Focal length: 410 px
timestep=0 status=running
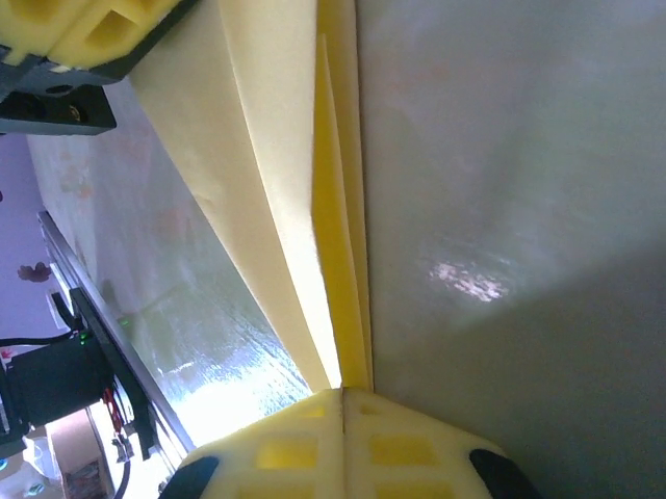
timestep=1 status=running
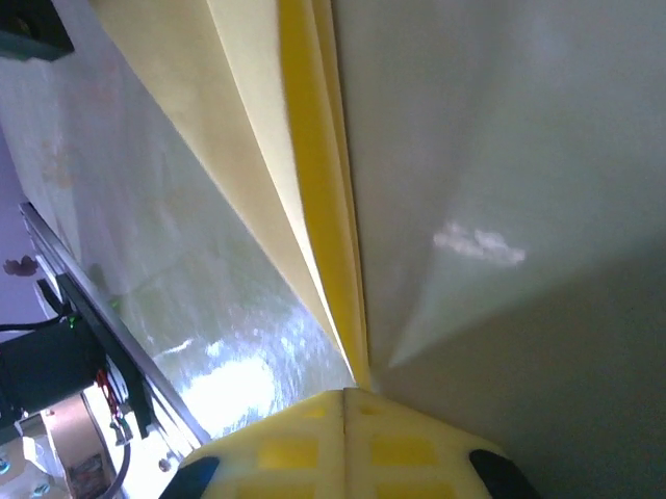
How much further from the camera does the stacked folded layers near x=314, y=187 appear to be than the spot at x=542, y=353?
2.1 centimetres
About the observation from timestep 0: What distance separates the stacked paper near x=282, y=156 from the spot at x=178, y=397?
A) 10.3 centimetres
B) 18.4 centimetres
B)
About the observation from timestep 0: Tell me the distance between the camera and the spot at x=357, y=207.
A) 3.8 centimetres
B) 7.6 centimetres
B)
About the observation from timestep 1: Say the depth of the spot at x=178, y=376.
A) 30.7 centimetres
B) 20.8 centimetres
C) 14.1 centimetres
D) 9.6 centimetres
B)
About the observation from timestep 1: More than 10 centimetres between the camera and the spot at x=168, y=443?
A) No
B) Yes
B)
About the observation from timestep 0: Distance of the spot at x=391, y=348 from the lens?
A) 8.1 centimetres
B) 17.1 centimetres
A)
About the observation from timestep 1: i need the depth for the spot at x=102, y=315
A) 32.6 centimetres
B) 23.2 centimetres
A)
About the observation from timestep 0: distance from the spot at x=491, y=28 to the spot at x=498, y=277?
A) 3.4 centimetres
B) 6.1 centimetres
A)
